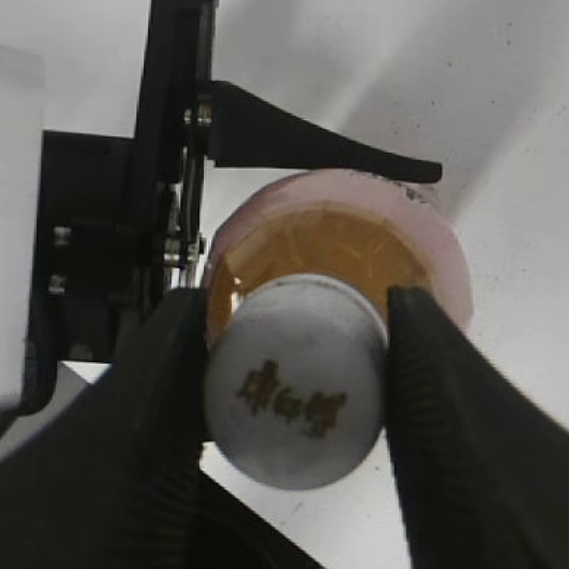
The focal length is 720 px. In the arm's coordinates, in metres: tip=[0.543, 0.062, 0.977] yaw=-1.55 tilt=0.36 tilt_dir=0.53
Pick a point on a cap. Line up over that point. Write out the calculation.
Cap: pixel (292, 401)
Going straight down, the gripper lands at: (300, 343)
Gap right in the image: about 0.000 m
Gap up in the image: about -0.006 m
Image right, in the arm's axes = (cos(yaw), sin(yaw)) = (cos(-1.55), sin(-1.55)) = (0.021, -1.000)
Image up, in the arm's axes = (-sin(yaw), cos(yaw)) = (1.000, 0.021)
Move = gap right * image right + gap up * image up = 0.000 * (0.021, -1.000) + (-0.006) * (1.000, 0.021) = (-0.006, 0.000) m
Goal = tip + move = (0.543, 0.062) + (-0.006, 0.000) = (0.537, 0.062) m
Distance to move = sqrt((-0.006)^2 + 0.000^2) = 0.006 m
Already lined up (within 0.02 m)? 0.006 < 0.02, so yes
